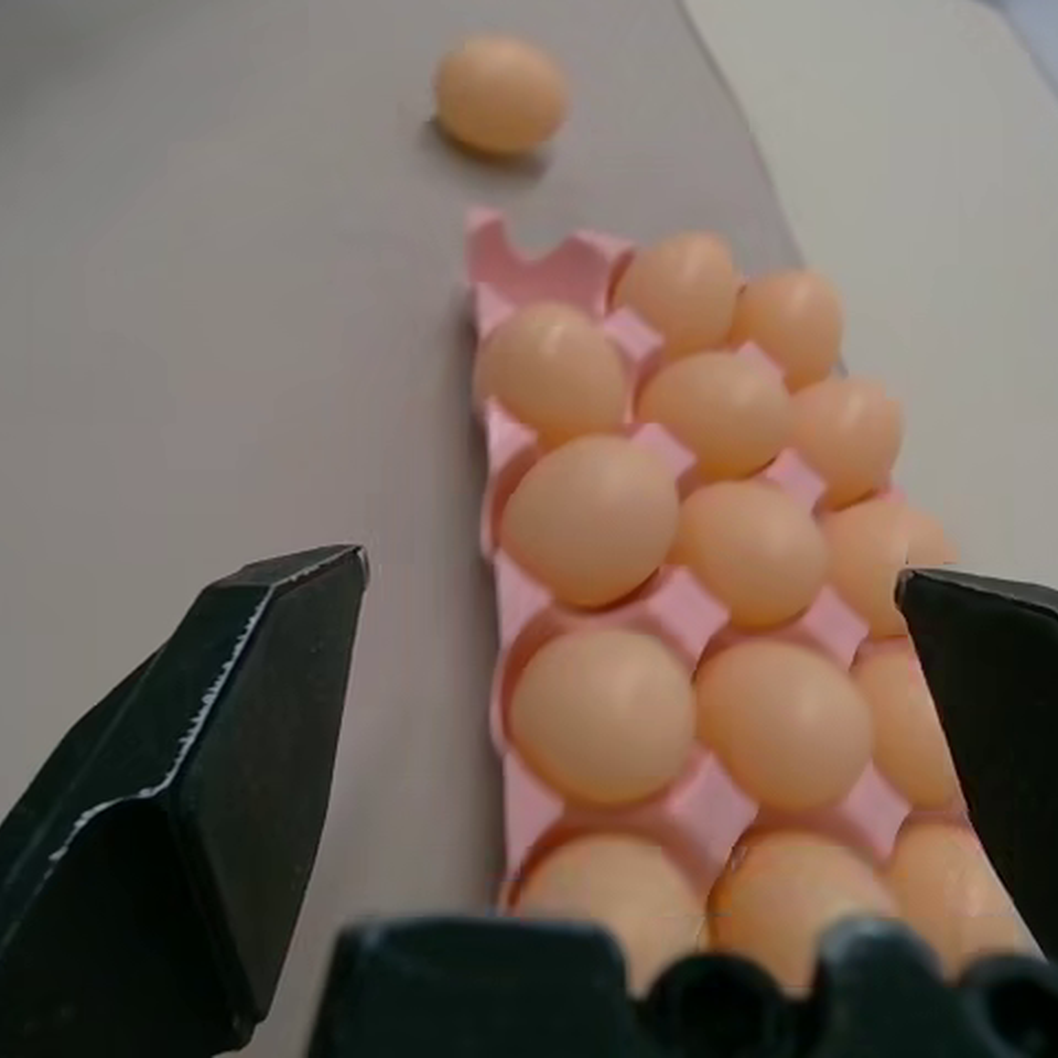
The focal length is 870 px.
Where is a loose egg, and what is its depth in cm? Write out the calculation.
Pixel: (501, 91)
Opposite edges: (435, 99), (567, 99)
Span in the image = 567 − 435 = 132 px
Real span ≈ 5.0 cm
Distance from the camera = focal length × real span / span in the image = 870 × 5.0 / 132 = 33.0 cm
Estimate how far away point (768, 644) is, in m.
0.210
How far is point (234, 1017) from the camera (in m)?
0.067
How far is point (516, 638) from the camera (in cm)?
19.4
